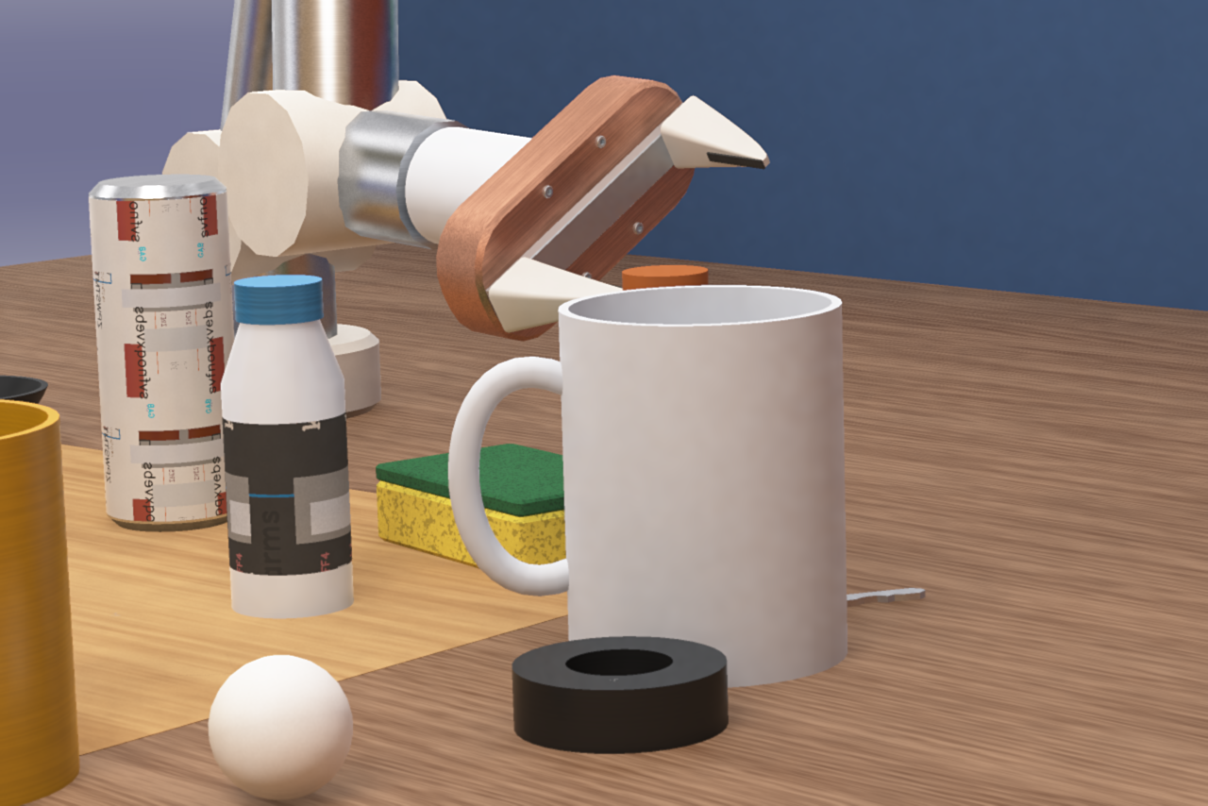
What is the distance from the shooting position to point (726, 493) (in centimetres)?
100.0

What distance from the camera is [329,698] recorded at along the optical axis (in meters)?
0.893

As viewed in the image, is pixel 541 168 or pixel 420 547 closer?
pixel 420 547

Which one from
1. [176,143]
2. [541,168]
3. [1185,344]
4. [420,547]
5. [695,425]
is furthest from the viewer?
[1185,344]

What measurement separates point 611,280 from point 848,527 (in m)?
0.725

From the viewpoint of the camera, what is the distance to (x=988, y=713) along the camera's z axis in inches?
38.30

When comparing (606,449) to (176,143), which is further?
(176,143)

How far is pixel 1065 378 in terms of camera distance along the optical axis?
155.6 cm

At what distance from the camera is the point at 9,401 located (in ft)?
3.117

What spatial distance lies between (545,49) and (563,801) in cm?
124.9

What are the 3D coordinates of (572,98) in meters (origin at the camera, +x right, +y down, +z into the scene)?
(-0.020, -0.194, 2.087)

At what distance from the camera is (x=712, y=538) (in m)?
1.002

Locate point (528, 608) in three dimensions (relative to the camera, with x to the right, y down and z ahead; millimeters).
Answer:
(-26, 70, 1121)

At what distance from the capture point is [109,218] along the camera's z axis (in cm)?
124.5

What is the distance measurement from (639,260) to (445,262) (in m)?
0.750

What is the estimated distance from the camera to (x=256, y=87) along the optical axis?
146.9 cm

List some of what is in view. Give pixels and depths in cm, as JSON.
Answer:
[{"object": "mug", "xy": [688, 473], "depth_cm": 99.9}, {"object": "ball", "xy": [280, 728], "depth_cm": 88.4}]

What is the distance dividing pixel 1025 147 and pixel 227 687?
1.019 metres
